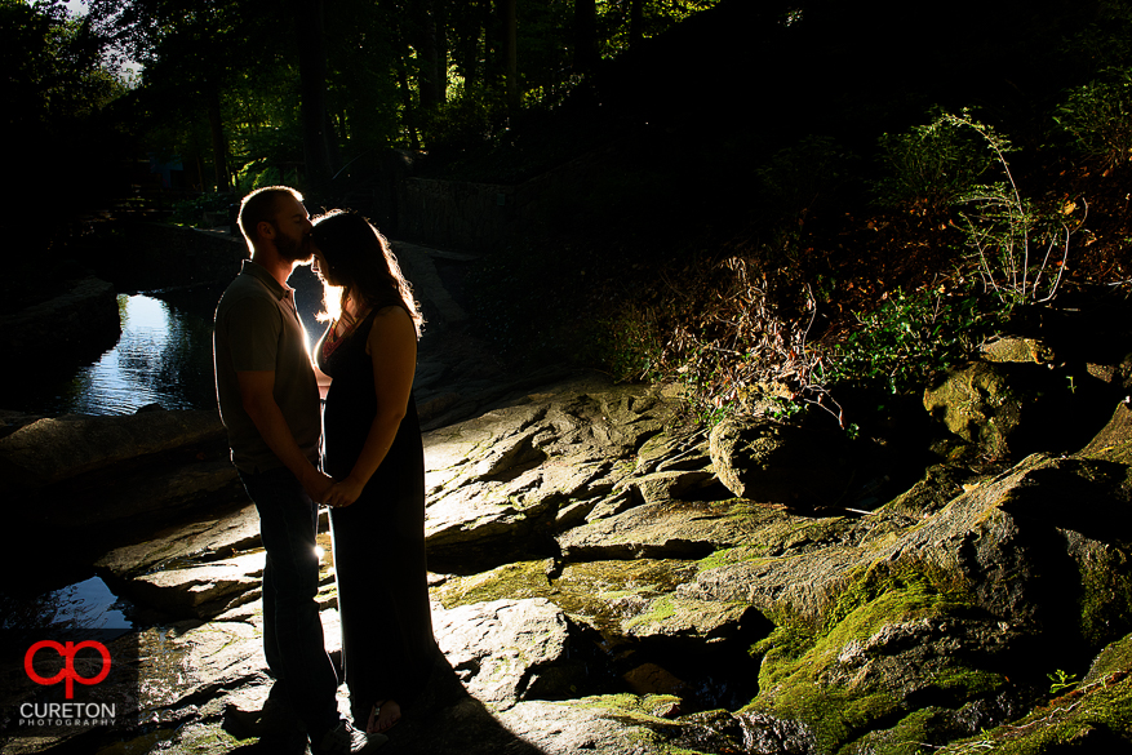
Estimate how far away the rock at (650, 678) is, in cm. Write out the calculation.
Endpoints: (625, 682), (683, 681)
Physical span ≈ 24.7 cm
Span in the image = √((683 - 625)² + (682 - 681)²) = 58 px
Focal length ≈ 660 px
Depth = focal length × physical span / span in the image = 660 × 24.7 / 58 = 281.1 cm
